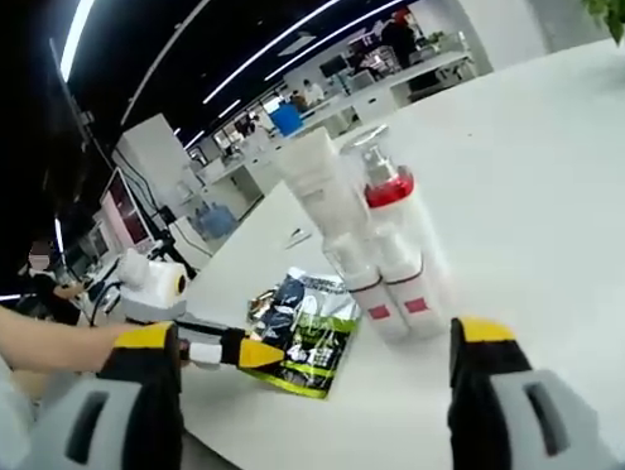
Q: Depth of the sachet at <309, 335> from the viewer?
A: 10.3 in or so.
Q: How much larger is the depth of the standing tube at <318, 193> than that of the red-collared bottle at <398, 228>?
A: The gap is 1.8 in.
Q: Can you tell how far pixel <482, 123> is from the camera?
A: It's 17.5 in away.
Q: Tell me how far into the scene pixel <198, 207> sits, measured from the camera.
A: About 147.0 in from the camera.
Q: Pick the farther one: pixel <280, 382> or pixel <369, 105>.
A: Pixel <369, 105> is deeper.
